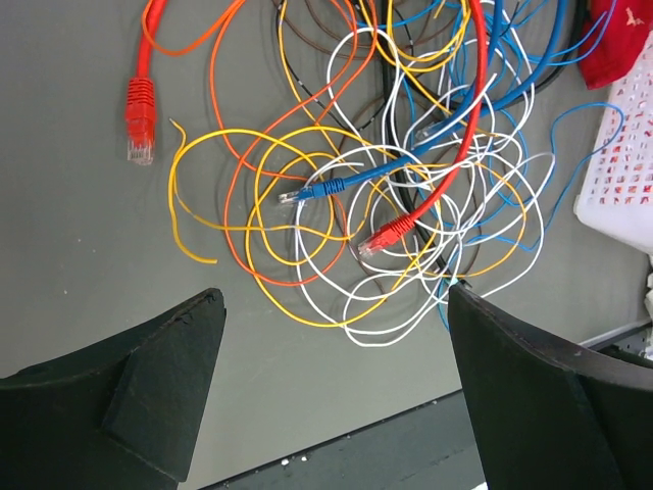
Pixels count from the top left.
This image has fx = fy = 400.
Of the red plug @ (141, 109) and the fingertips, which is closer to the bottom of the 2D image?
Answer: The fingertips are nearer the bottom of the 2D image than the red plug @ (141, 109).
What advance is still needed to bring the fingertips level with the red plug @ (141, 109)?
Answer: 10 cm from the fingertips.
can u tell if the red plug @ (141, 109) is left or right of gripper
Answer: Looks like left.
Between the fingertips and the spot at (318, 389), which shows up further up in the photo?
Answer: In the photo, the fingertips appear further up.
